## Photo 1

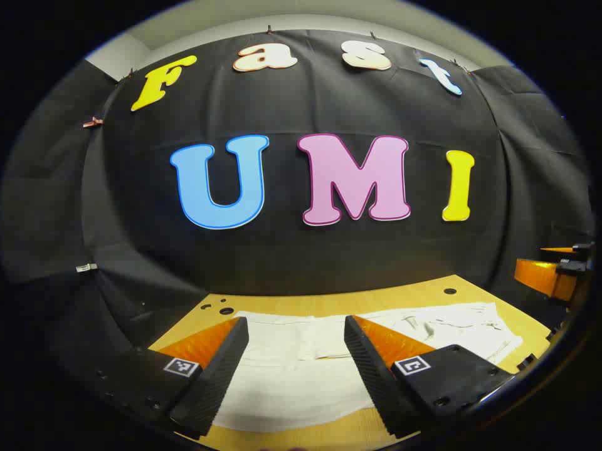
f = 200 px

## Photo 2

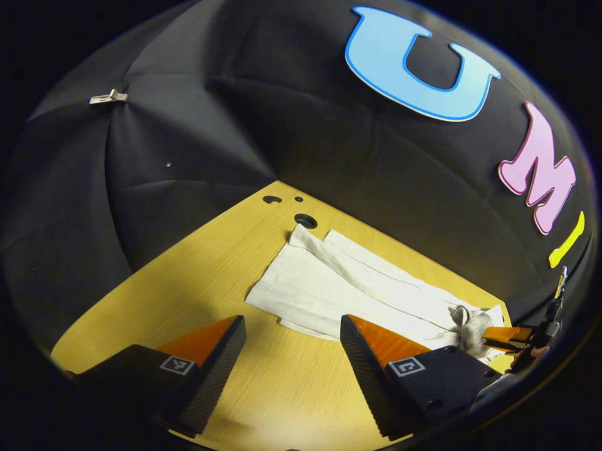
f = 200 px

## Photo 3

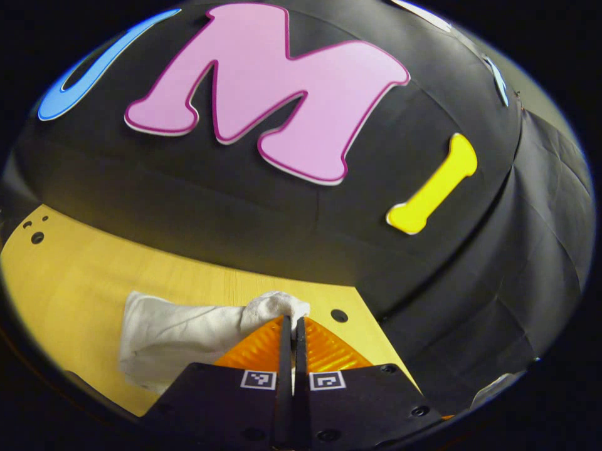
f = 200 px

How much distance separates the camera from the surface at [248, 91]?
0.202m
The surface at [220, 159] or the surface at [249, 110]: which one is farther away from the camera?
the surface at [220, 159]
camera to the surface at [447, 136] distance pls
0.293m
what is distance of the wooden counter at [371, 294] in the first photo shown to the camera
0.704m
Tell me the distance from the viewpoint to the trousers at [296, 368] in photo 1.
0.350m
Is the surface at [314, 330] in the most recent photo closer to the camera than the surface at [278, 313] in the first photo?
yes
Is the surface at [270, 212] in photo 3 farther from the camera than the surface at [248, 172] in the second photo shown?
no
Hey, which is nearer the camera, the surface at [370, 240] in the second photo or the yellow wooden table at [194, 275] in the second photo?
the yellow wooden table at [194, 275] in the second photo
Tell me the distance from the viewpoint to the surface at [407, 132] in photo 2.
0.321m
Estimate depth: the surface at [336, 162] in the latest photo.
0.306m
